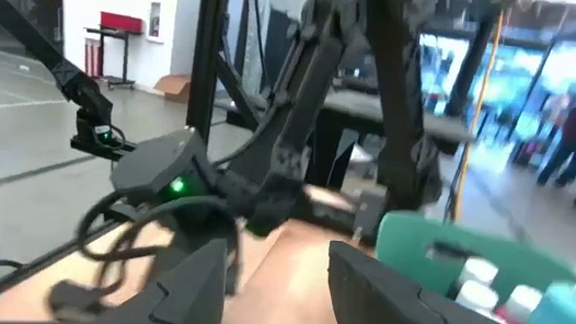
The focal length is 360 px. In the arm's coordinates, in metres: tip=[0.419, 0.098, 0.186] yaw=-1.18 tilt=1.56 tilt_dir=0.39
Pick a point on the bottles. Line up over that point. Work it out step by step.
Bottles: at (477, 290)
Where the gripper would land: below the picture
Gap right in the picture ≈ 0.205 m
Gap up in the picture ≈ 0.157 m
Picture right, in the arm's axes = (cos(yaw), sin(yaw)) = (cos(-1.18), sin(-1.18)) = (0.381, -0.925)
Picture up, in the arm's axes = (-sin(yaw), cos(yaw)) = (0.925, 0.381)
Move = gap right * picture right + gap up * picture up = 0.205 * (0.381, -0.925) + 0.157 * (0.925, 0.381) = (0.223, -0.130) m
Target = tip + move = (0.419, 0.098) + (0.223, -0.130) = (0.642, -0.032) m
Distance to move = sqrt(0.223^2 + (-0.130)^2) = 0.258 m
Lined up before moving (within 0.02 m)? 0.258 >= 0.02, so no
